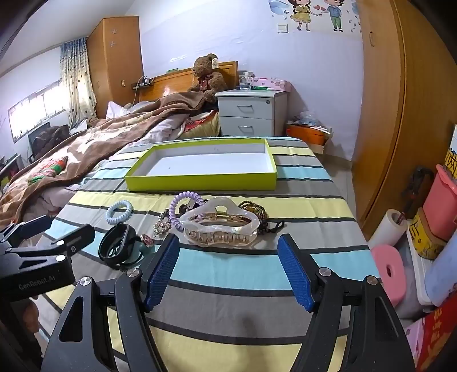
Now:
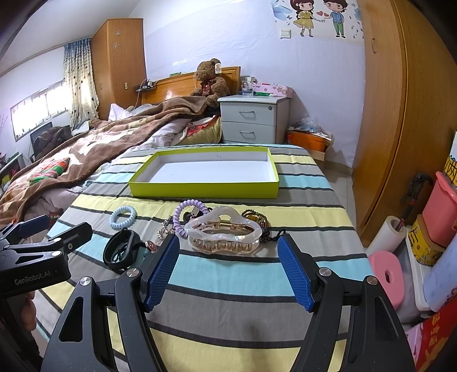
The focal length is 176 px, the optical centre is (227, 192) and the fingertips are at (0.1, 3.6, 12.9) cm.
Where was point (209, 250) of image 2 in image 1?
[205, 242]
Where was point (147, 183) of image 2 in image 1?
[143, 177]
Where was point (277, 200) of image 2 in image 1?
[275, 192]
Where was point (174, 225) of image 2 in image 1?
[170, 218]
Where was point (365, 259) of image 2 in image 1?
[367, 251]
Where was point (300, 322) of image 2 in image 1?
[302, 316]
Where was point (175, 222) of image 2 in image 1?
[171, 215]
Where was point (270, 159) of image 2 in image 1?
[268, 151]
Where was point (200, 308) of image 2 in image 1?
[197, 303]
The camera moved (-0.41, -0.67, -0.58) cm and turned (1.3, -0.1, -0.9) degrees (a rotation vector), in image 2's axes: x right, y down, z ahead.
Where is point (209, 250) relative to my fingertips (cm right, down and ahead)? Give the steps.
In image 1: (205, 242)
Lens distortion: small
Without the rotation = (205, 242) rotated by (-1.3, 0.1, 0.9) degrees = (204, 246)
Shift in x = 204 − 209 = -5 px, too small to triangulate
Depth ≈ 20.5 cm
Right of the camera ≈ -2.2 cm
Down from the camera ≈ 7.0 cm
Offset = (right, down, depth) − fingertips = (-2.2, 7.0, 20.5) − (0.1, 3.6, 12.9) = (-2.3, 3.4, 7.6) cm
Between the fingers? no
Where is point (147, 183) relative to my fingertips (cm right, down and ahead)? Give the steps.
In image 1: (143, 177)
Lens distortion: small
Without the rotation = (143, 177) rotated by (-1.3, 0.1, 0.9) degrees = (144, 180)
Shift in x = 144 − 147 = -3 px, too small to triangulate
Depth ≈ 29.2 cm
Right of the camera ≈ -14.3 cm
Down from the camera ≈ -1.5 cm
Offset = (right, down, depth) − fingertips = (-14.3, -1.5, 29.2) − (0.1, 3.6, 12.9) = (-14.4, -5.1, 16.3) cm
Between the fingers? no
